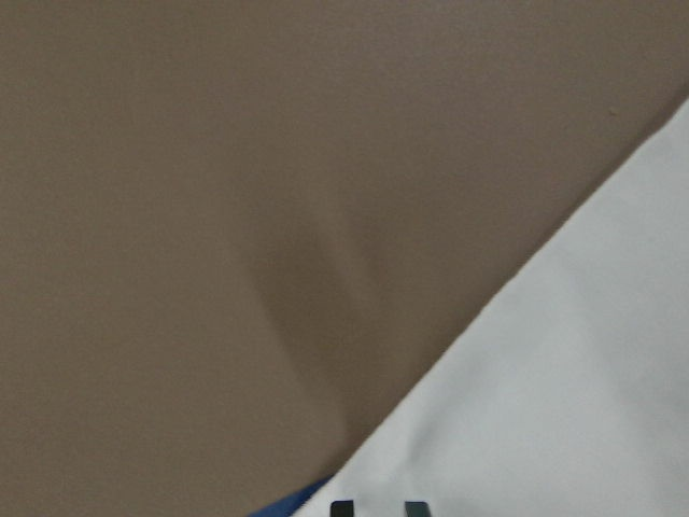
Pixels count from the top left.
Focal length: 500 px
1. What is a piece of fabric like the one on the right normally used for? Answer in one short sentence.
Fabric like this is normally used for wiping, covering or wrapping things.
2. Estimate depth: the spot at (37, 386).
~15.8 centimetres.
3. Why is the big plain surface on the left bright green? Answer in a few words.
It isn't green; it's brown.
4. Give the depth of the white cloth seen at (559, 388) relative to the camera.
~17.9 centimetres.
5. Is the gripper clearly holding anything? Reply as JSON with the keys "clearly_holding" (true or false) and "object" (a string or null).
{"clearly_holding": false, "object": null}
